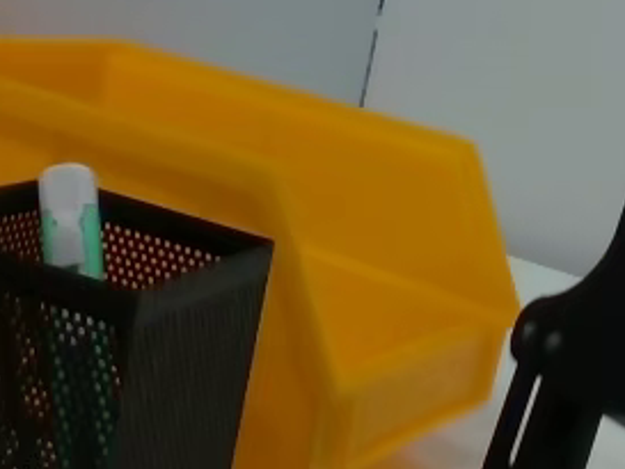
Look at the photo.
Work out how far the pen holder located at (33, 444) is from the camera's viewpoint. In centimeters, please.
It's about 33.1 cm away.

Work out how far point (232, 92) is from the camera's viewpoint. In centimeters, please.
It's about 57.9 cm away.

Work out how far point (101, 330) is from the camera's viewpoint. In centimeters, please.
It's about 31.8 cm away.

